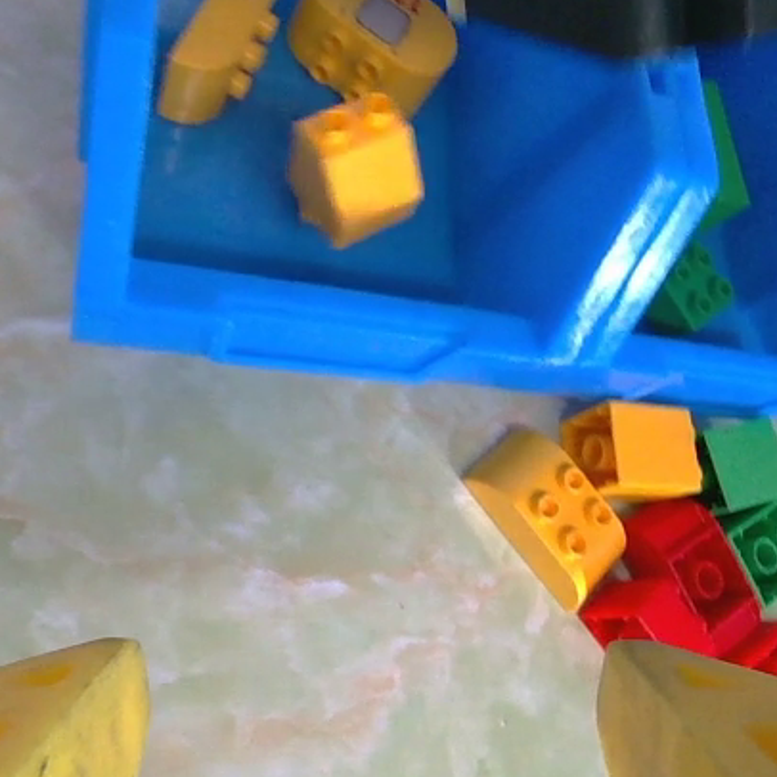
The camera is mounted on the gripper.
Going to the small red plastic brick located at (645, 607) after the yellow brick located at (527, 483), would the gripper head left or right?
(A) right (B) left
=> A
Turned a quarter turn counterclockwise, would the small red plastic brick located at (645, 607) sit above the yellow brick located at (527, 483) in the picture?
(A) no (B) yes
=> B
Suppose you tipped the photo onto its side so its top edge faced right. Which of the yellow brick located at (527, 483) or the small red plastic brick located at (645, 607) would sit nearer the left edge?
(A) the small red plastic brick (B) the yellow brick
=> A
